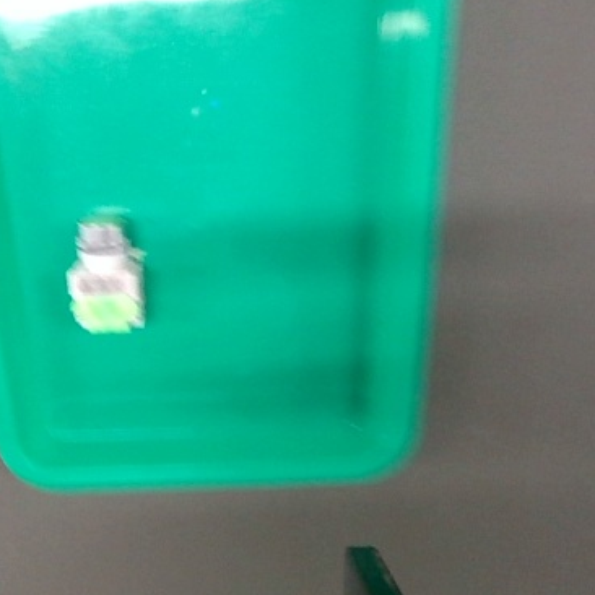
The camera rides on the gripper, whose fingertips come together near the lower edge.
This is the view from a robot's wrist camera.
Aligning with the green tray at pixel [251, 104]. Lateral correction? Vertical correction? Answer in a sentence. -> Correction is 32 millimetres to the right and 182 millimetres up.
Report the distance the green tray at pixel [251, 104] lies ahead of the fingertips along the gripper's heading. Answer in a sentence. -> It's 196 millimetres.
